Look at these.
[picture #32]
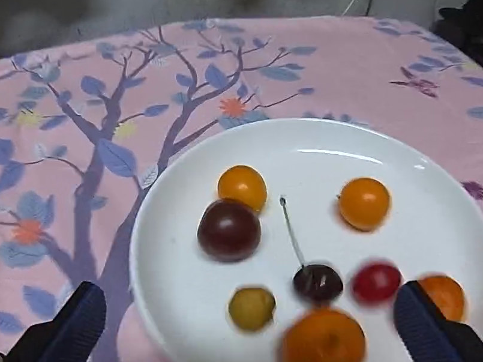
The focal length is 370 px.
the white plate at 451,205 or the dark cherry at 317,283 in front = the dark cherry
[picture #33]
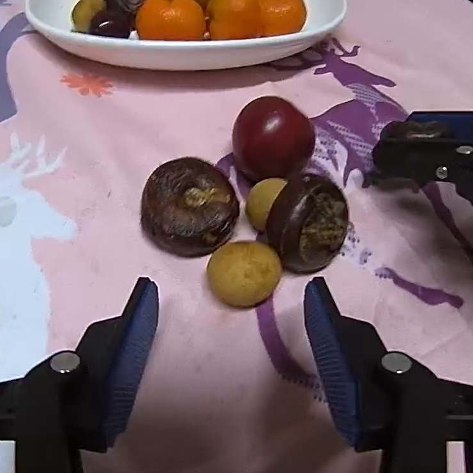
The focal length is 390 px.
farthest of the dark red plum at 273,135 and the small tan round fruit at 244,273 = the dark red plum
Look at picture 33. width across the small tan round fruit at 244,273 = 28 mm
